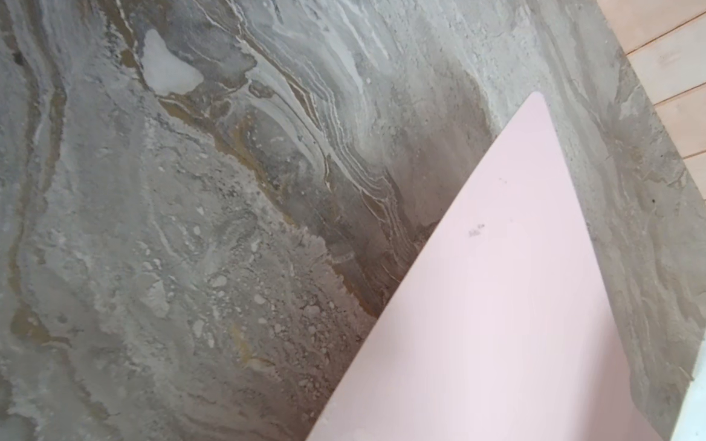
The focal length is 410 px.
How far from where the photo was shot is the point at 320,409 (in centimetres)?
15.5

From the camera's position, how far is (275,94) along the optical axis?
0.175 metres

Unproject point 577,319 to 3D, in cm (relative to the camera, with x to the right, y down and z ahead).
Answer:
(12.1, 5.1, 21.2)

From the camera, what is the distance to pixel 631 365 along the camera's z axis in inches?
11.77

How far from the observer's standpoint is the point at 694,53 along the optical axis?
0.392 meters

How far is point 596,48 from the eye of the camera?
0.348 m

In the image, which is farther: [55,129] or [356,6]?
[356,6]

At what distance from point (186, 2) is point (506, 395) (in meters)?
0.192

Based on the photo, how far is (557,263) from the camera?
8.01 inches

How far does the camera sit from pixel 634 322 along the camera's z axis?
1.030 feet

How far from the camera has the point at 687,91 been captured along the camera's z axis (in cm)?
41.4

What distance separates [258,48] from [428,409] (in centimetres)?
14.7

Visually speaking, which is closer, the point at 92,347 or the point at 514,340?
the point at 92,347

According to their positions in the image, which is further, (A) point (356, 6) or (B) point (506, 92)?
(B) point (506, 92)

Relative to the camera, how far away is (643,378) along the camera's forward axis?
0.306 m

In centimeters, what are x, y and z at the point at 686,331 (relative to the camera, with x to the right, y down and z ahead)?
(31.4, 9.9, 36.5)

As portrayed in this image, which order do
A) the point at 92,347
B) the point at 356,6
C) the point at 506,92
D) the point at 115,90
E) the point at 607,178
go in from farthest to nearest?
the point at 607,178
the point at 506,92
the point at 356,6
the point at 115,90
the point at 92,347

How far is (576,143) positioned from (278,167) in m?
0.241

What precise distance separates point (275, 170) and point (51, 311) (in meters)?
0.087

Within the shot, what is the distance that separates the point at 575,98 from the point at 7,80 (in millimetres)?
330

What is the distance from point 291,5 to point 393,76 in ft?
0.185

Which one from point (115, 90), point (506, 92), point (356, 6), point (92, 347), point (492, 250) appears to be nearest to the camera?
point (92, 347)

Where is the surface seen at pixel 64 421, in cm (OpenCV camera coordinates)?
(-8.4, 5.5, 11.3)
